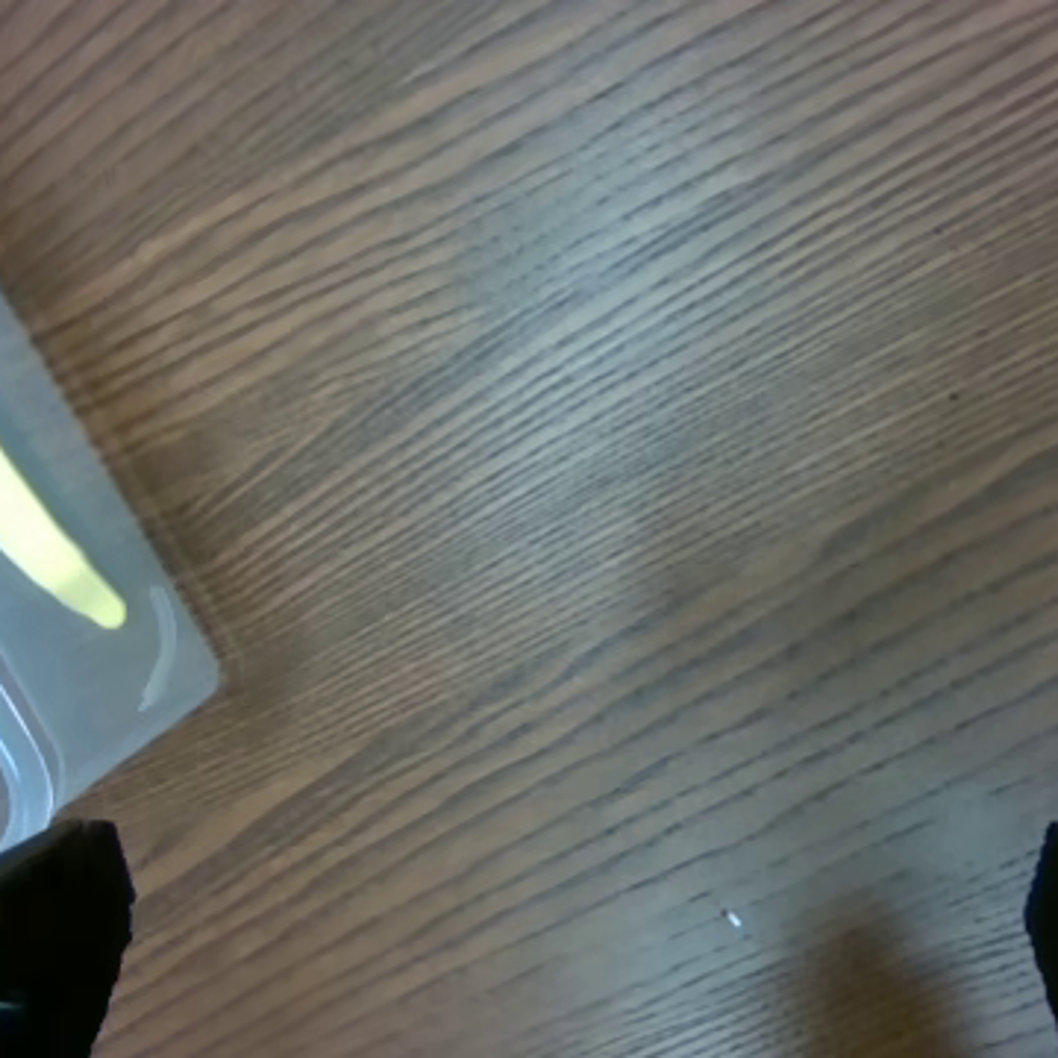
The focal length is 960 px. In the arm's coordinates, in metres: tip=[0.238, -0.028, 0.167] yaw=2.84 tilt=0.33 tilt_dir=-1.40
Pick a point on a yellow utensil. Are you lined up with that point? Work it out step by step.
Yellow utensil: pixel (1, 501)
Going straight down, the gripper lands at: (664, 563)
Offset right in the picture ≈ -0.200 m
Offset up in the picture ≈ 0.014 m
Picture right, in the arm's axes = (cos(yaw), sin(yaw)) = (cos(2.84), sin(2.84)) = (-0.955, 0.297)
Picture up, in the arm's axes = (-sin(yaw), cos(yaw)) = (-0.297, -0.955)
Move = offset right × picture right + offset up × picture up = -0.200 × (-0.955, 0.297) + 0.014 × (-0.297, -0.955) = (0.187, -0.073) m
Target = tip + move = (0.238, -0.028) + (0.187, -0.073) = (0.425, -0.101) m
Length of the move = √(0.187² + (-0.073)²) = 0.201 m
Lined up (within 0.02 m)? 0.201 ≥ 0.02, so no
